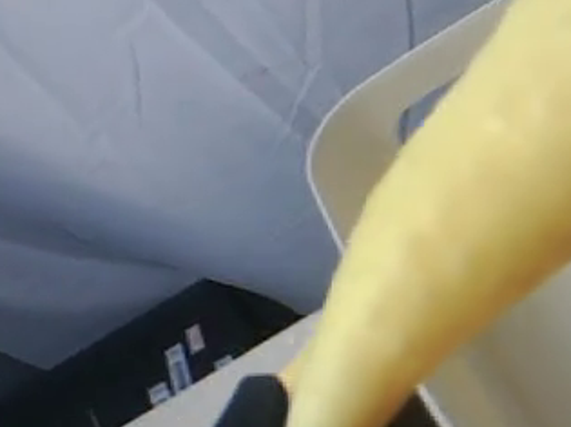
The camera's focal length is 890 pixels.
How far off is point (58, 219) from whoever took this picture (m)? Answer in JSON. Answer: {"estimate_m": 0.726}
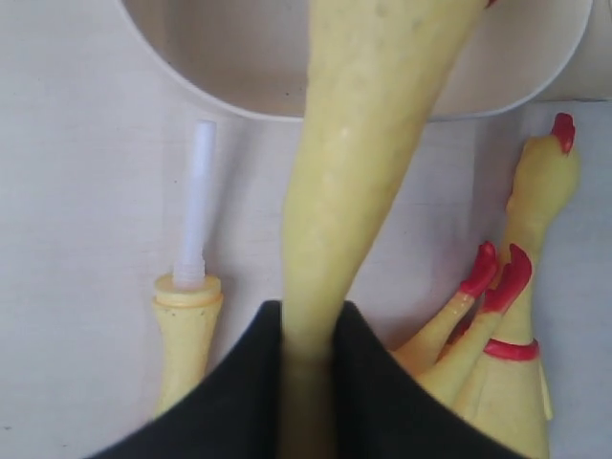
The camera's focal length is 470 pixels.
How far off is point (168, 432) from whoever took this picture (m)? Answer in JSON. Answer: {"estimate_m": 0.064}
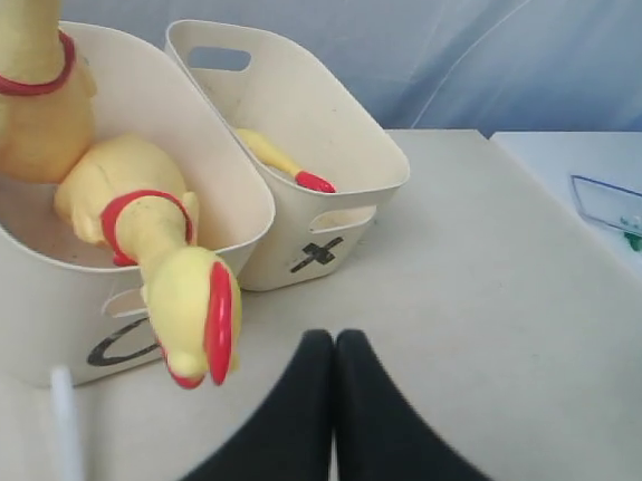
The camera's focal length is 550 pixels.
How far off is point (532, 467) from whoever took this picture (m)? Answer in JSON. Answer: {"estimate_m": 0.516}
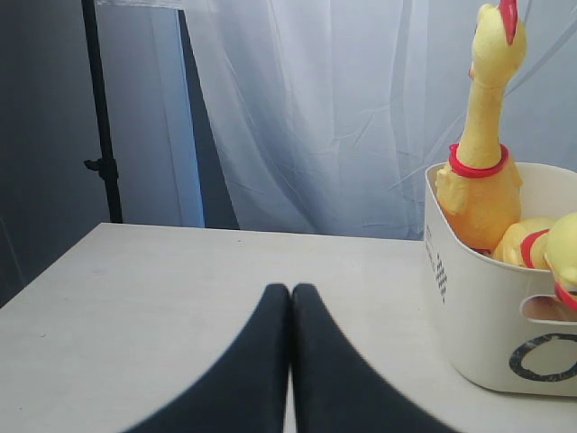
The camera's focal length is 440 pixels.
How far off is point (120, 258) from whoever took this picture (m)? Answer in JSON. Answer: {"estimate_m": 0.641}
